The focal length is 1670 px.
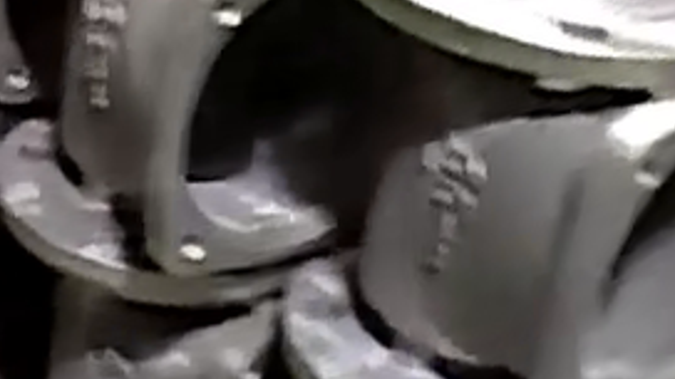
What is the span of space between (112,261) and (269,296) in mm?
77

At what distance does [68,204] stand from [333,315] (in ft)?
0.51

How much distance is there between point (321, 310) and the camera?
0.77 m

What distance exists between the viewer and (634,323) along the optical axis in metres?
0.73

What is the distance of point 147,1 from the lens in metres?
0.72

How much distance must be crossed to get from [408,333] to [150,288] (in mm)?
149

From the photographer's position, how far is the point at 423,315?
27.46 inches

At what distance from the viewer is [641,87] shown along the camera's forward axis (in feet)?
2.02

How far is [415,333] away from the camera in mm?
703

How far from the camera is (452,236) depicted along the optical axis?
0.67 m

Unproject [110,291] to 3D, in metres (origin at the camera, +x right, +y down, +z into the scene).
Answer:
(-0.111, 0.050, 0.813)

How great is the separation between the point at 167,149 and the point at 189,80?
0.03 meters

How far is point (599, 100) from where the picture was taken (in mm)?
619

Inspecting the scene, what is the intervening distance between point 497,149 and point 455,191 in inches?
1.10

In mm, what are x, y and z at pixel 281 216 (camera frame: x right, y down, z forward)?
(-26, 13, 781)

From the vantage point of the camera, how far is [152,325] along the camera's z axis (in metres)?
0.84

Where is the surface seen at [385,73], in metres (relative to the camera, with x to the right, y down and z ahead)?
(0.023, -0.055, 0.789)
